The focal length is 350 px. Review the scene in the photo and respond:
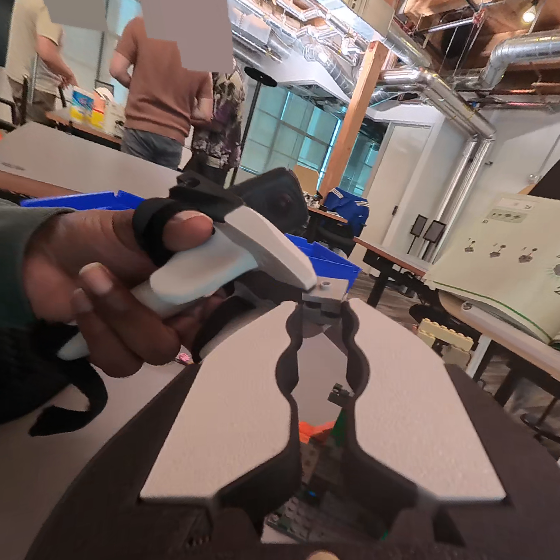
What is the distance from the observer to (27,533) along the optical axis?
20.1 cm

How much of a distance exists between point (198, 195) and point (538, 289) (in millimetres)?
380

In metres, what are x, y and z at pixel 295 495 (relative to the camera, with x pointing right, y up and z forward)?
(0.015, -0.180, 0.266)

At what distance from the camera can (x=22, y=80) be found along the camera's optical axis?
2.742 m

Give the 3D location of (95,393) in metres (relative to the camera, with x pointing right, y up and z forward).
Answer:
(-0.106, -0.070, 0.213)

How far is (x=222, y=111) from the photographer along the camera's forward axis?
323.4cm

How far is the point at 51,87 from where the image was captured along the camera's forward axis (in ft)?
9.884

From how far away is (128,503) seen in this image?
2.39 inches

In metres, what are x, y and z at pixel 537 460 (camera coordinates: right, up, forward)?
(0.051, -0.036, 0.059)

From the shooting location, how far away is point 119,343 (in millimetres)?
186

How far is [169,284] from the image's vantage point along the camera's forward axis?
0.515 ft

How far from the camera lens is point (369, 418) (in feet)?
0.238

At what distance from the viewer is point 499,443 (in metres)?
0.063
